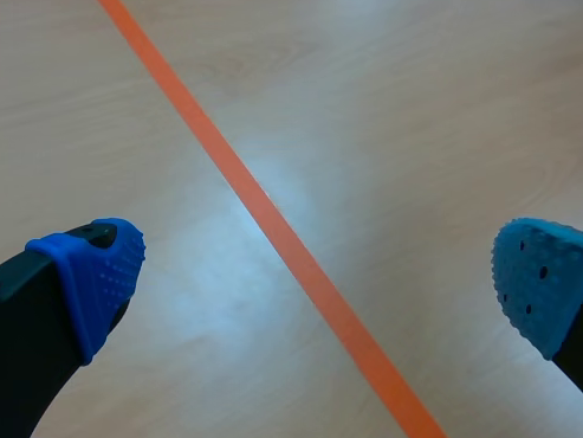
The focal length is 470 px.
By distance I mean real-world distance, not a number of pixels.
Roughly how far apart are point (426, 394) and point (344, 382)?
0.050 metres

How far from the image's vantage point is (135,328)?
0.275 meters

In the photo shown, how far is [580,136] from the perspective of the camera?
433mm

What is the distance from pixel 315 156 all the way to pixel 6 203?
0.736 ft

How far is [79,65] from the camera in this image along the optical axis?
0.391 meters

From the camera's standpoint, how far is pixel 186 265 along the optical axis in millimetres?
303

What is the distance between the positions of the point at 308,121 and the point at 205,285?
172 millimetres

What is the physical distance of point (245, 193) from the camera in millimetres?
341

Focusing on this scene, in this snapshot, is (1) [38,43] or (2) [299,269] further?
(1) [38,43]

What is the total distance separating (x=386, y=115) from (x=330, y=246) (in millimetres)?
149

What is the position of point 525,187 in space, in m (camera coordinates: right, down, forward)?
(0.194, -0.026, 0.387)

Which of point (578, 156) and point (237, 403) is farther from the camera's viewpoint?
point (578, 156)

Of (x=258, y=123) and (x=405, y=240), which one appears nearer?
(x=405, y=240)

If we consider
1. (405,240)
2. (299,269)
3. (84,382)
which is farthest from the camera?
(405,240)

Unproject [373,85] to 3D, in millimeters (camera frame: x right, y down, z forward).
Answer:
(75, -123, 431)

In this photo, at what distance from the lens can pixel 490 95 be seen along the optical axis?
44.8 cm

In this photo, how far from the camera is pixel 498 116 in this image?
432 millimetres

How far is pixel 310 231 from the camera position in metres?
0.332

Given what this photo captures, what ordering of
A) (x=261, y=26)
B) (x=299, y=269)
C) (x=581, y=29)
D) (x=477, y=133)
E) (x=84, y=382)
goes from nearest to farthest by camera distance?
1. (x=84, y=382)
2. (x=299, y=269)
3. (x=477, y=133)
4. (x=261, y=26)
5. (x=581, y=29)

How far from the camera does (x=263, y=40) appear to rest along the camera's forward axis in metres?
0.445

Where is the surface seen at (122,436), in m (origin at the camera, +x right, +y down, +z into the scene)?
(-0.090, 0.115, 0.243)

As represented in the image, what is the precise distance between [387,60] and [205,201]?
24.3 cm

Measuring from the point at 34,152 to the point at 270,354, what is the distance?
0.226 m
